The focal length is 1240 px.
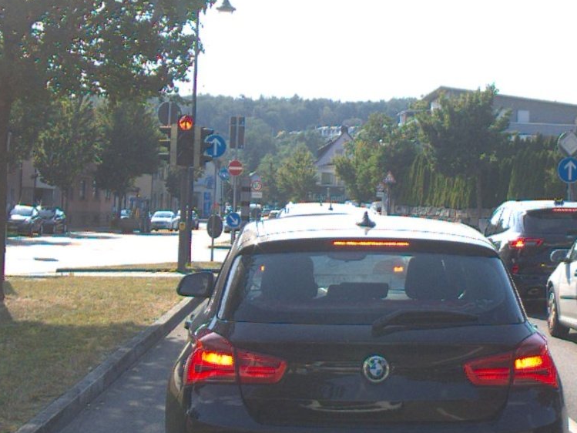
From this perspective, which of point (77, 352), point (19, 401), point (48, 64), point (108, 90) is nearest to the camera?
point (19, 401)

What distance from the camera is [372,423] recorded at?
15.7 feet

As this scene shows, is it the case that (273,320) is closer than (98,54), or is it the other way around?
(273,320)

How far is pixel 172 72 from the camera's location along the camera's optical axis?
17.4m

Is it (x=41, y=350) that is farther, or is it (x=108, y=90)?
(x=108, y=90)

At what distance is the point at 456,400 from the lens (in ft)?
15.9

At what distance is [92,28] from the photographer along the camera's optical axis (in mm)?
16886

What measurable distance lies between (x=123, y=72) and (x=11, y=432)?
9.92 meters

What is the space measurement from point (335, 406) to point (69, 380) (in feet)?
17.9

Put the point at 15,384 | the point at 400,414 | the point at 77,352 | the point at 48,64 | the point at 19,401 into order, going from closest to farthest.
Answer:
the point at 400,414 < the point at 19,401 < the point at 15,384 < the point at 77,352 < the point at 48,64

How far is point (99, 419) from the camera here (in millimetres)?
8843

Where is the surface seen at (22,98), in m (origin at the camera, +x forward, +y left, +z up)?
(15.74, 3.35, 1.42)

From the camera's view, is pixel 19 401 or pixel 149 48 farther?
pixel 149 48

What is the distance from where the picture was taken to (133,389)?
34.0 ft

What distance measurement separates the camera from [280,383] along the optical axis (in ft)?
16.2

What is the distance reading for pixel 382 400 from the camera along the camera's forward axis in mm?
4841

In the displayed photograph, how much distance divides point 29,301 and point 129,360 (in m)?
6.56

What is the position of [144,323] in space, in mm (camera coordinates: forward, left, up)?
(14835, 1710, -1208)

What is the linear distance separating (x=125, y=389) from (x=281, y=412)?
559 cm

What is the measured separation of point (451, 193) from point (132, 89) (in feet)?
175

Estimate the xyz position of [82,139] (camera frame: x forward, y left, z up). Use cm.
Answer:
(7682, 1272, 453)

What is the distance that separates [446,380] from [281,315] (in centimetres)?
70

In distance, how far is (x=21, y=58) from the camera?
602 inches
